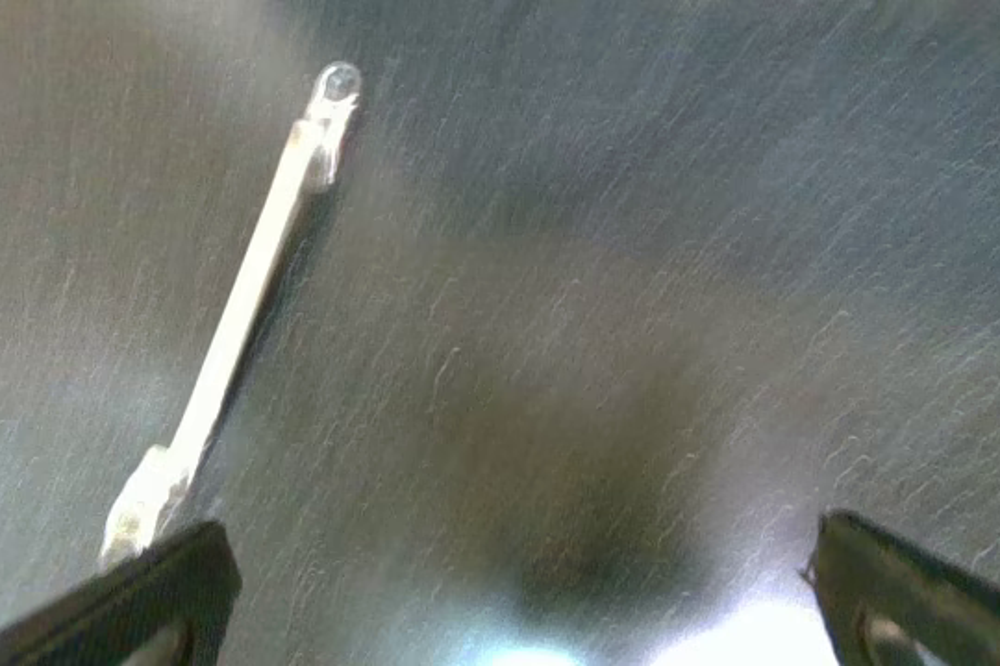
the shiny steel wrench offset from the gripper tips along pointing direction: 0.096 meters
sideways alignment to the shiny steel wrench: Left 0.141 meters
